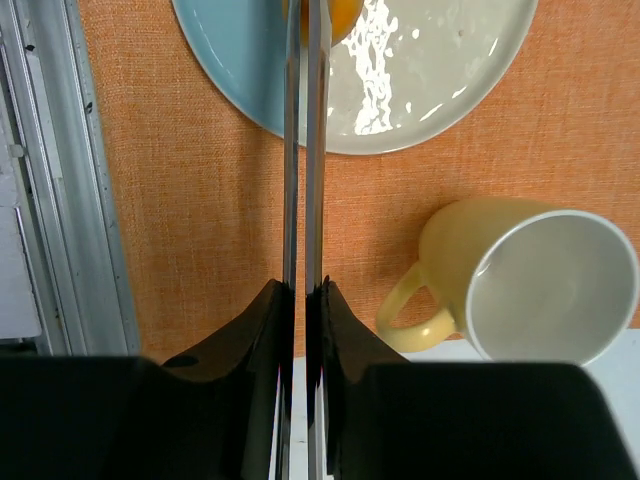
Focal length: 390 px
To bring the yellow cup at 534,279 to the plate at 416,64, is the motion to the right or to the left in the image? Left
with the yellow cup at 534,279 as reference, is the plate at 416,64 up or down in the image Up
